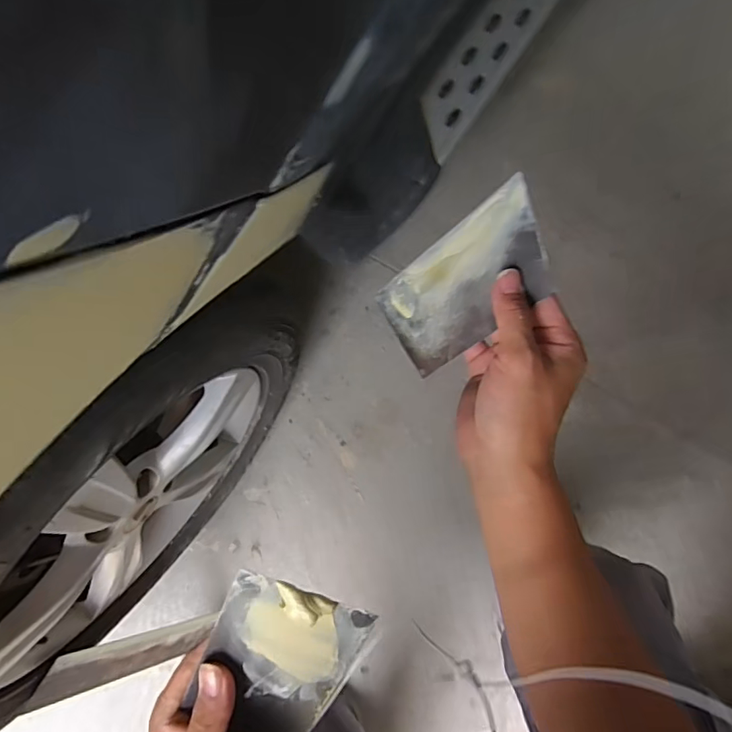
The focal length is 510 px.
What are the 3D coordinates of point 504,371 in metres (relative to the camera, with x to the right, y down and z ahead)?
(0.084, 0.003, 0.303)

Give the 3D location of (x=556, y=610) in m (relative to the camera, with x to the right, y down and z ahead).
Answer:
(0.120, 0.154, 0.310)

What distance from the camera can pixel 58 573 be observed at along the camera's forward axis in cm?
56.6

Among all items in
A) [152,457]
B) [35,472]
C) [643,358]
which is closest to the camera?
[35,472]

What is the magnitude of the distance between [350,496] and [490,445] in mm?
681

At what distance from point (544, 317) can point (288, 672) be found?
0.257 metres

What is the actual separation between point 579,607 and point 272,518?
740mm

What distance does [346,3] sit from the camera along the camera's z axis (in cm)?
29.1

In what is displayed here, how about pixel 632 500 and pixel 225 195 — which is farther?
pixel 632 500

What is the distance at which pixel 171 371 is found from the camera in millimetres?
437

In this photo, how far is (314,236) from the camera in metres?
0.596

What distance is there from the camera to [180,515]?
0.837 meters

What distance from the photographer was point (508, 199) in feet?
1.056

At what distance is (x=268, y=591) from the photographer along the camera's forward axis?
0.253 meters

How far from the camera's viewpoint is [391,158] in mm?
652

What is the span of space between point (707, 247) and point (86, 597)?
1.127 m

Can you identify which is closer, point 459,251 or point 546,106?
point 459,251

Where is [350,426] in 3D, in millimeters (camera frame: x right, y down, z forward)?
(-28, 114, 956)

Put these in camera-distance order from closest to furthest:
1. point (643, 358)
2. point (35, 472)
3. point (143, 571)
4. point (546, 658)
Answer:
point (546, 658) < point (35, 472) < point (143, 571) < point (643, 358)

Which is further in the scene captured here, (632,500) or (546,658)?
(632,500)

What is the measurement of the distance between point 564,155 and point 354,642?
94.3 centimetres

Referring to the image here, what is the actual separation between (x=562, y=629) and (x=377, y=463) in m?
0.651

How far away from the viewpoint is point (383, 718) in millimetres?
936
